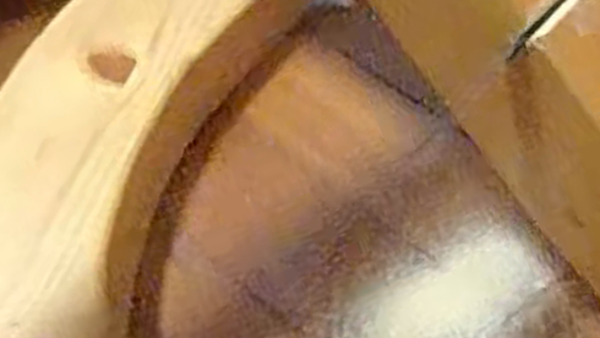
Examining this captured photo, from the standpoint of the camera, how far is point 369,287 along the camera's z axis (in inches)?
24.20

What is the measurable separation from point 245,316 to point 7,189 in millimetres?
160

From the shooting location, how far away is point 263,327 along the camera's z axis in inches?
23.81

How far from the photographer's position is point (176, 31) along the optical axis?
2.112 feet

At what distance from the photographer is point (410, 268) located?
2.029 ft

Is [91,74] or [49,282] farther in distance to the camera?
[91,74]

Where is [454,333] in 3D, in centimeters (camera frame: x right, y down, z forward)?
(9.5, 10.0, 59.1)

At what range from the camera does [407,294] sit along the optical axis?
0.609 m

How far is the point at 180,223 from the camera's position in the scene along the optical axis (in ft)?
2.109

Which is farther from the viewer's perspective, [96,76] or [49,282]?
[96,76]

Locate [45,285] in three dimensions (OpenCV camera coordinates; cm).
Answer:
(-14.2, 6.5, 56.4)

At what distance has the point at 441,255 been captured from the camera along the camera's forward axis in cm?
62.0

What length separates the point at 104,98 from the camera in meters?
0.626

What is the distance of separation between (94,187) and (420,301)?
0.690ft

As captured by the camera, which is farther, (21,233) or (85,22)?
(85,22)

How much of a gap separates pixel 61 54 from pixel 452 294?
29.4cm

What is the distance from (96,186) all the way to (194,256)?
0.259 ft

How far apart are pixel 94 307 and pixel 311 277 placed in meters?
0.137

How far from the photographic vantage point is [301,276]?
0.624 metres

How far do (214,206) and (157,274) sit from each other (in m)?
0.058

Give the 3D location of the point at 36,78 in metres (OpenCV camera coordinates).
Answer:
(-0.167, -0.057, 0.634)
